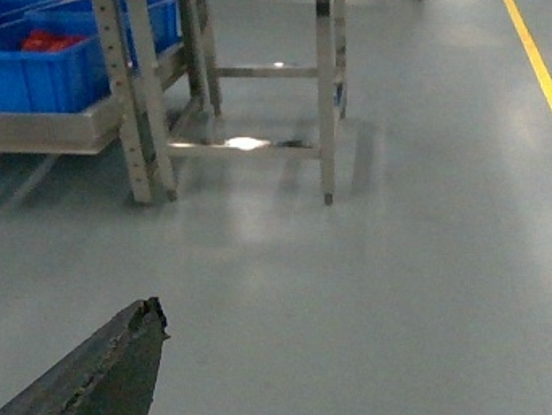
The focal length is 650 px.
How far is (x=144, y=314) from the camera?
97mm

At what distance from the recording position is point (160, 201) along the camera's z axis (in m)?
1.984

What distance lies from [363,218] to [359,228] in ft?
0.158

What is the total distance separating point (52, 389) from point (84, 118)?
1644mm

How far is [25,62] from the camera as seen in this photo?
1.618 m

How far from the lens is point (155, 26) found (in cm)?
225.3

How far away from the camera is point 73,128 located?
1.665 m

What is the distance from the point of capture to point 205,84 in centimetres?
237.4

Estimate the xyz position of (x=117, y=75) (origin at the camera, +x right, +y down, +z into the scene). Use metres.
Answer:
(-0.403, -0.341, 1.707)

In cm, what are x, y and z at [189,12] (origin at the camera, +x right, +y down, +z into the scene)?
(-29.0, -66.5, 222.0)

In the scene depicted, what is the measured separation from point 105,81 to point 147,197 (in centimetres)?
34.7

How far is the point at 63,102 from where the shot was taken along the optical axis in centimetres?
165.5

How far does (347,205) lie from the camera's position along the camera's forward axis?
188.4 centimetres

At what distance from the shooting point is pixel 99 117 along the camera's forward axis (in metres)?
1.692

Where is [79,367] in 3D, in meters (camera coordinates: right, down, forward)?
(-0.024, 0.020, 0.085)
